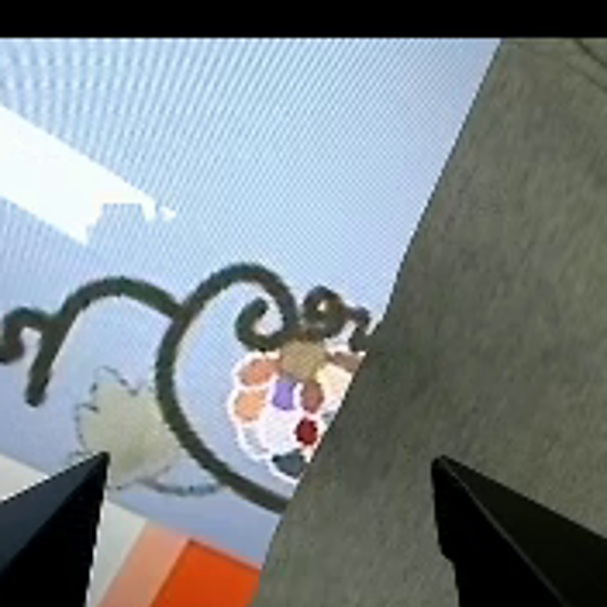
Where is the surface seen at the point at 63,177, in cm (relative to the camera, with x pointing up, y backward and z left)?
(4.5, -29.1, 8.4)

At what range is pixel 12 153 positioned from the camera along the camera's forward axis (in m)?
0.286

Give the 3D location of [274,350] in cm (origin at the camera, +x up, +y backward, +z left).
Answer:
(-1.8, -31.7, 1.1)

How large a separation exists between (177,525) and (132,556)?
0.074ft

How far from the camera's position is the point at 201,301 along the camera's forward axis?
308 mm

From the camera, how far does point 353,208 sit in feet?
1.010

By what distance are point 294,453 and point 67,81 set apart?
0.535 feet

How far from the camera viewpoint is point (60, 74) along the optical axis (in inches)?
11.13

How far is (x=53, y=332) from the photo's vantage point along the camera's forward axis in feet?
0.994

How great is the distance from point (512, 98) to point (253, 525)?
190mm

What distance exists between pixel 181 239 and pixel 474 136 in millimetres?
111

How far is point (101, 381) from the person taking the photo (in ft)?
1.017

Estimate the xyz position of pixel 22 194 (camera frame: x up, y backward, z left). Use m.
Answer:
(0.038, -0.290, 0.099)

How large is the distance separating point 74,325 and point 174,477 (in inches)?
2.85

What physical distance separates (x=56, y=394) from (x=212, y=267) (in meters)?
0.077

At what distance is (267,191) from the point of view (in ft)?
0.991

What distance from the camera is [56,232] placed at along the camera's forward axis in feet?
0.967

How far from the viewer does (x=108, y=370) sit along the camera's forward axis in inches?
12.19
